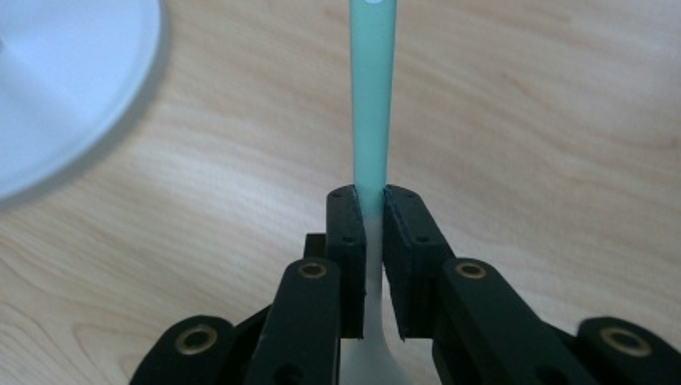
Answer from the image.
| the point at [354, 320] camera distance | 3in |
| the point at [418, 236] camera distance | 3in |
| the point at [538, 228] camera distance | 7in |
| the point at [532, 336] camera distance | 2in |
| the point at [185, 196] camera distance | 7in |
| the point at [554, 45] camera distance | 8in |
